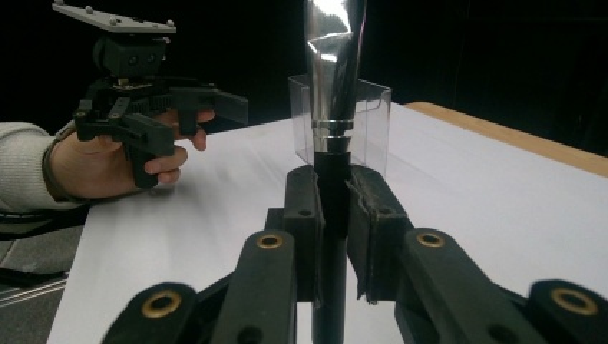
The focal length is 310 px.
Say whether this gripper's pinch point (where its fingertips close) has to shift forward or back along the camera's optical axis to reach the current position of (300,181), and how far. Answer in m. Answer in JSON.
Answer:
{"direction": "back", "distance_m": 0.028}

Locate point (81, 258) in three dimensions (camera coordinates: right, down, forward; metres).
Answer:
(-0.190, 0.074, 0.264)

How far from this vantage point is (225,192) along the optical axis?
0.35 meters

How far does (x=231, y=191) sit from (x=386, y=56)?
1.08 metres

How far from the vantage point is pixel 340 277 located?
94 mm

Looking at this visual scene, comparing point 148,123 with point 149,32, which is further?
point 149,32

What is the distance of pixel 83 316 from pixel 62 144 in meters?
0.17

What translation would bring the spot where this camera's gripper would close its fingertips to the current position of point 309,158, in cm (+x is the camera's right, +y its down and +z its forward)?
(-0.2, -2.3, 27.0)

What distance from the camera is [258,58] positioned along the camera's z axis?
2.591 feet

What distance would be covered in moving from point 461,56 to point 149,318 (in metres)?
1.58

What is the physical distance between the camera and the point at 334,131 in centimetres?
8.2

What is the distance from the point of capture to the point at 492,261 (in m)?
0.23

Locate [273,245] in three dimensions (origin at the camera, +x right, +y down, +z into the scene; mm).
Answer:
(-6, 15, 65)

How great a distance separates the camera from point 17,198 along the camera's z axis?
1.009 feet

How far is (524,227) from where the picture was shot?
0.871 ft

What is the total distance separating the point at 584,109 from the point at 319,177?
1.60 m

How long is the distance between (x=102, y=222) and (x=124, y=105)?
0.433ft

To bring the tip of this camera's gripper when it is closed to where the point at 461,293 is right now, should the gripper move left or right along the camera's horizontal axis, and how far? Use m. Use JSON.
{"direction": "right", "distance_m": 0.018}

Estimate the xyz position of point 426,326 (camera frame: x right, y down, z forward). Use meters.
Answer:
(0.025, 0.032, 0.064)

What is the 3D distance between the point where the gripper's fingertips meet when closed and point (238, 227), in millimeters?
198

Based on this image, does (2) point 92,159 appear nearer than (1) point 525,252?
No

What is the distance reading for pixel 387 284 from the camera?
7.6cm

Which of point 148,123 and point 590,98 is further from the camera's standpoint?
point 590,98

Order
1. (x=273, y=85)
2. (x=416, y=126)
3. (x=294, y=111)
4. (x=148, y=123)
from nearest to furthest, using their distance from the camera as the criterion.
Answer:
(x=148, y=123), (x=294, y=111), (x=416, y=126), (x=273, y=85)

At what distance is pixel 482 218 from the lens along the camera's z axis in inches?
11.00

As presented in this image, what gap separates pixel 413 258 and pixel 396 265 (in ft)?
0.04

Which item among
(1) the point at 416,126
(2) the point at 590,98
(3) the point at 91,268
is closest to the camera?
(3) the point at 91,268
